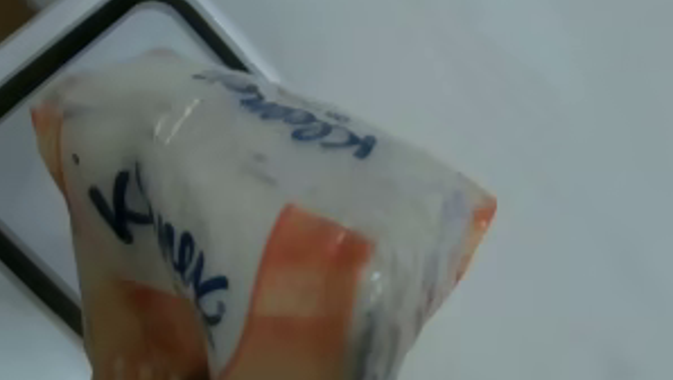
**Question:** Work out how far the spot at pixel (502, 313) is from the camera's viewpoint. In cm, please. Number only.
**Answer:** 28.5

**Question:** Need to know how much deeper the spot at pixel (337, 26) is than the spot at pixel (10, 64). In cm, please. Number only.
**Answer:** 6.6

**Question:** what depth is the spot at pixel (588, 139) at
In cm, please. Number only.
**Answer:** 23.5

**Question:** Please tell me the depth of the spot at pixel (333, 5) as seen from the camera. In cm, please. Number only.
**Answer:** 24.1

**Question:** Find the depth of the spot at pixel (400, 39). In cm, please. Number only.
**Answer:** 23.9

